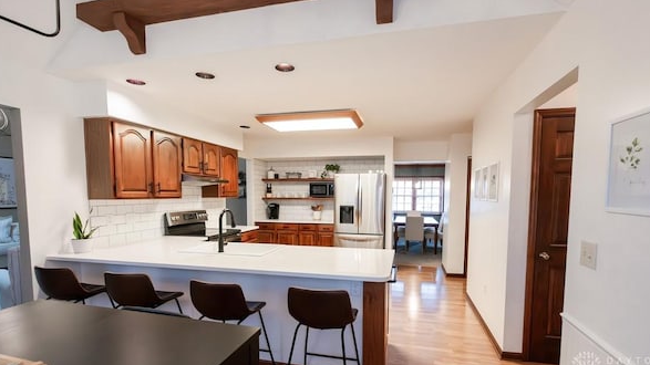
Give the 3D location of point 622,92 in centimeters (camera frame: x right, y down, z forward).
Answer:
(114, -35, 104)

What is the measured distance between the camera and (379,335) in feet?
6.29

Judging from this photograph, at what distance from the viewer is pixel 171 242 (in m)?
3.00

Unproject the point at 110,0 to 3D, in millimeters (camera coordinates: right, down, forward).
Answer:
(-1295, -1100, 1693)

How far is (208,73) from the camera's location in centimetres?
215

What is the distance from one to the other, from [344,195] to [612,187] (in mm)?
3613

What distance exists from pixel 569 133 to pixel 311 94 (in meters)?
2.11

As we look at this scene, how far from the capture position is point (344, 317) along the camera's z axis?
5.54ft

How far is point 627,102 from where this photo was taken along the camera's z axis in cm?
102

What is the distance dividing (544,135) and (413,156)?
9.81 ft

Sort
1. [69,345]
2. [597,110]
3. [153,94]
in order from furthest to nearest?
1. [153,94]
2. [597,110]
3. [69,345]

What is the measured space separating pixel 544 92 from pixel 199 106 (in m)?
3.06

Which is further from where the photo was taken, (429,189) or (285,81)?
(429,189)

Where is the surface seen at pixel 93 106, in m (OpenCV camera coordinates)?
(-2.00, -0.66, 2.44)

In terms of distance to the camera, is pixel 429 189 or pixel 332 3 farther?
pixel 429 189

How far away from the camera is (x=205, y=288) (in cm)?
184

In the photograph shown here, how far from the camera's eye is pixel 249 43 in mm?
1739

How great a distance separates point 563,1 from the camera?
1356mm

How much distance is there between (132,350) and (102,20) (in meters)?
2.02

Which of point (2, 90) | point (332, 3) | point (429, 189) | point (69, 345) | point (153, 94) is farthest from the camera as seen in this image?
point (429, 189)

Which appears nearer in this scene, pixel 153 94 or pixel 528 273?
pixel 528 273

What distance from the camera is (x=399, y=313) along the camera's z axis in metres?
3.20

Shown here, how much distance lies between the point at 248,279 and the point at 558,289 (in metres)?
2.49
